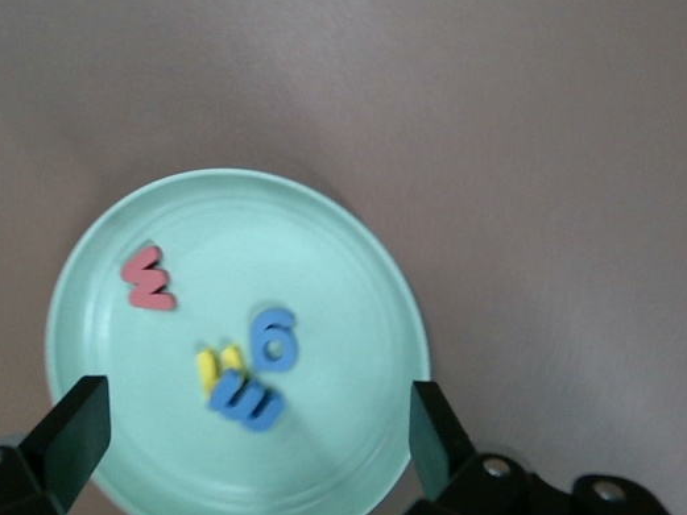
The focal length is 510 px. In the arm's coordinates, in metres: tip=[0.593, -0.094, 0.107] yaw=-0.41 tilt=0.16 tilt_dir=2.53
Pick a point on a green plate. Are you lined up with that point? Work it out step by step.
Green plate: pixel (252, 240)
Where the gripper would land: (306, 317)
Error right in the image ≈ -0.028 m
Error up in the image ≈ 0.041 m
Image right, in the arm's axes = (cos(yaw), sin(yaw)) = (cos(-0.41), sin(-0.41)) = (0.917, -0.399)
Image up, in the arm's axes = (-sin(yaw), cos(yaw)) = (0.399, 0.917)
Move = error right × image right + error up × image up = -0.028 × (0.917, -0.399) + 0.041 × (0.399, 0.917) = (-0.009, 0.049) m
Target = tip + move = (0.593, -0.094) + (-0.009, 0.049) = (0.584, -0.045) m
Length of the move = √((-0.009)² + 0.049²) = 0.050 m
Lined up (within 0.02 m)? 0.050 ≥ 0.02, so no
